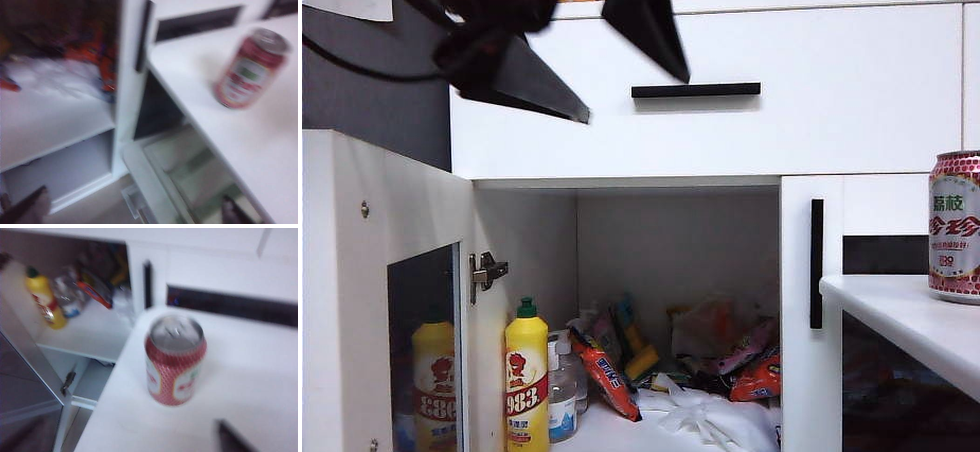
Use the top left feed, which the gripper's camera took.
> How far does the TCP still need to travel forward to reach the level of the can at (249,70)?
8.6 in
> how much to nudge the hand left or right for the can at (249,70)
right by 5.5 in
